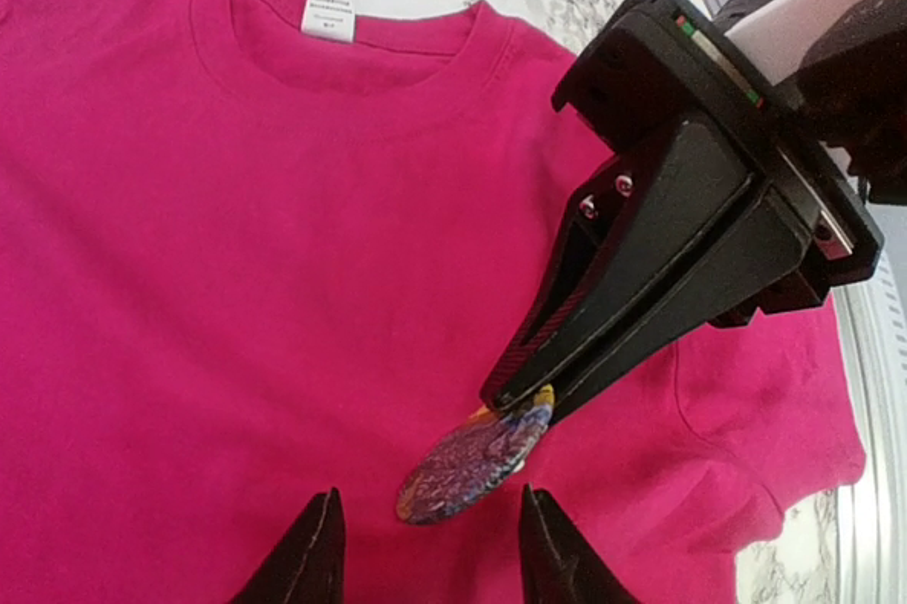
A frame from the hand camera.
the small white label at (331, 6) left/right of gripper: left
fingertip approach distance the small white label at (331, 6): 0.195 metres
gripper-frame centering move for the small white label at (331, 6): 0.048 metres to the left, 0.098 metres up
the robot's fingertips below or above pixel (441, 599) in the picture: above
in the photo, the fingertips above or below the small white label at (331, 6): below
